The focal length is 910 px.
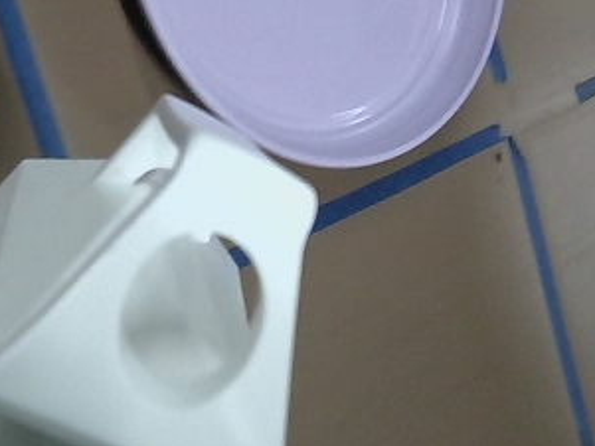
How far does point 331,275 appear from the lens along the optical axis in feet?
1.35

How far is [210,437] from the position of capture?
142mm

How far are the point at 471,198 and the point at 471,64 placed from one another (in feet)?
0.22

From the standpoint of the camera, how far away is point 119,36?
34.4 centimetres

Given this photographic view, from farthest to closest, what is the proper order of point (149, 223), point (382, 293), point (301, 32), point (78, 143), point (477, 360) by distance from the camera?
point (477, 360) > point (382, 293) > point (301, 32) > point (78, 143) > point (149, 223)

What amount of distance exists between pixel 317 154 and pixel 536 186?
151mm

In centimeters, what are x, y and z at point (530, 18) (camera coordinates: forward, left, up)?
(48.3, -11.9, 10.5)

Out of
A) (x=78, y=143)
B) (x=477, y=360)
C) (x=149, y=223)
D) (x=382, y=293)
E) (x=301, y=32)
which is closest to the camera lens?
(x=149, y=223)

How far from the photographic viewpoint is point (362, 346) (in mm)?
425

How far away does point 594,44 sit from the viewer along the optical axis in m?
0.51

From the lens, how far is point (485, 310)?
470mm

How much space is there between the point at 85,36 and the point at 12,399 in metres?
0.23

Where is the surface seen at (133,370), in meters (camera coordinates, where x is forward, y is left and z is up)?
(0.143, 0.026, -0.023)

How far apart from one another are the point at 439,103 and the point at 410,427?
0.15 metres

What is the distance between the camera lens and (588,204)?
1.688 ft

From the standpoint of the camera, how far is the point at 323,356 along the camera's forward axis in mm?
411

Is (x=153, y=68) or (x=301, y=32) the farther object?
(x=301, y=32)

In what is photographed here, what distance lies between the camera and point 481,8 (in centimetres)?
43.7

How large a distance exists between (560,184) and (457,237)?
0.08m

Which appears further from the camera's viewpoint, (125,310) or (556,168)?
(556,168)

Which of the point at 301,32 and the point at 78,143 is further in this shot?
the point at 301,32

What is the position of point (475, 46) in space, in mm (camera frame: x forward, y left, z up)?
(434, -82, 82)
